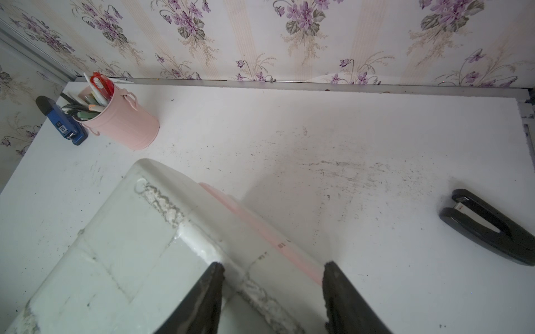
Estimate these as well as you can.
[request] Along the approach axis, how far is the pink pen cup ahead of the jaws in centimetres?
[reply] 30.7
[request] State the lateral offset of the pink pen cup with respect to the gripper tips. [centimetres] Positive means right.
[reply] -29.1
